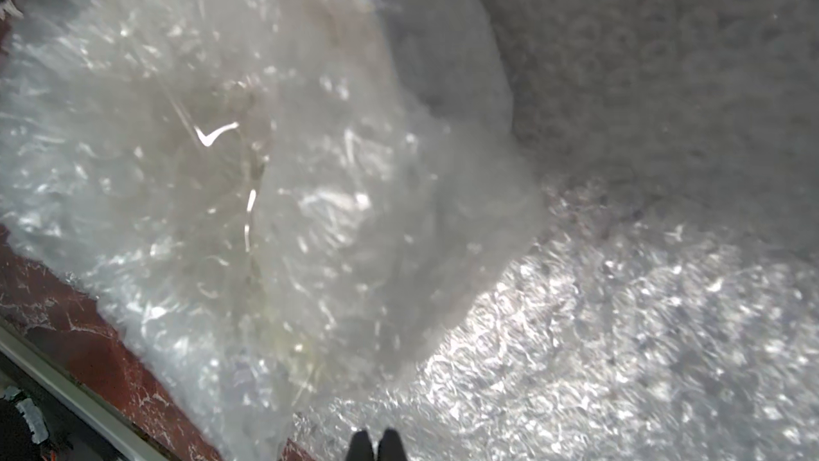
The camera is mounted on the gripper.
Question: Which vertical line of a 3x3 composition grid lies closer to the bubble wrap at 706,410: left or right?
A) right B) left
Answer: A

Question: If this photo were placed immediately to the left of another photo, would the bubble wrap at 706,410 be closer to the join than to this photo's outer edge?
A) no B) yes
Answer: B

